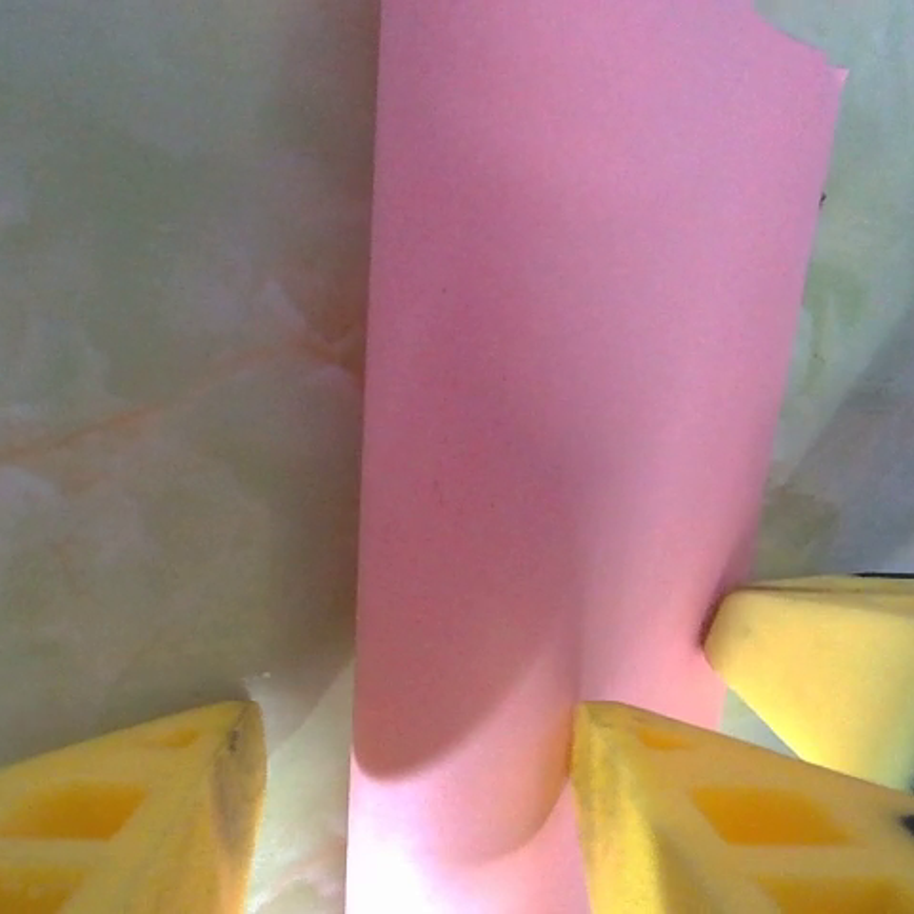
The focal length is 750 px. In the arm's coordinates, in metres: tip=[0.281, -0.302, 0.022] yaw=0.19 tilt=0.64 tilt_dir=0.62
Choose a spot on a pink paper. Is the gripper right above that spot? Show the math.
Pink paper: at (604, 166)
Spot straight below the gripper: (383, 663)
Offset right in the image ≈ 0.032 m
Offset up in the image ≈ 0.065 m
Image right, in the arm's axes = (cos(yaw), sin(yaw)) = (cos(0.19), sin(0.19)) = (0.982, 0.189)
Image up, in the arm's axes = (-sin(yaw), cos(yaw)) = (-0.189, 0.982)
Move = offset right × image right + offset up × image up = 0.032 × (0.982, 0.189) + 0.065 × (-0.189, 0.982) = (0.019, 0.070) m
Goal = tip + move = (0.281, -0.302) + (0.019, 0.070) = (0.300, -0.232) m
Length of the move = √(0.019² + 0.070²) = 0.073 m
Lined up (within 0.02 m)? 0.073 ≥ 0.02, so no
